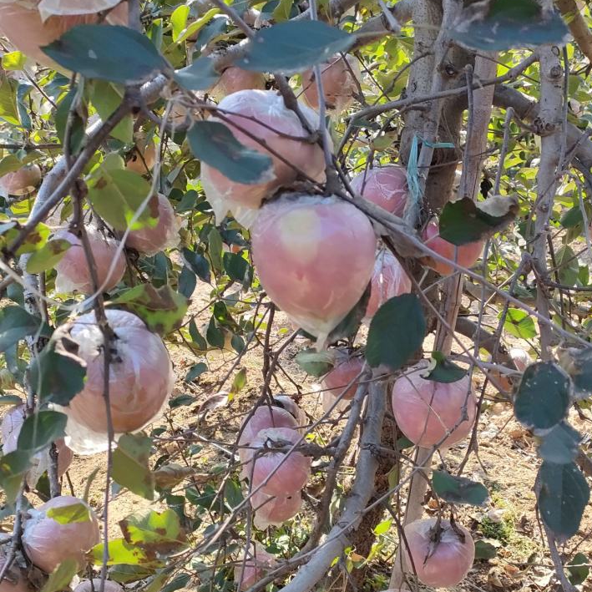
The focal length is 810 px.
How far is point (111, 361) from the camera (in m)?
0.61
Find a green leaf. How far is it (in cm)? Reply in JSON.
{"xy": [108, 53], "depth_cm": 43.4}
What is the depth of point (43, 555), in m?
0.90
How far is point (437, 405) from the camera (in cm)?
88.3
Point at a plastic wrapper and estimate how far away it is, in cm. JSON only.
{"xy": [313, 259], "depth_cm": 48.9}
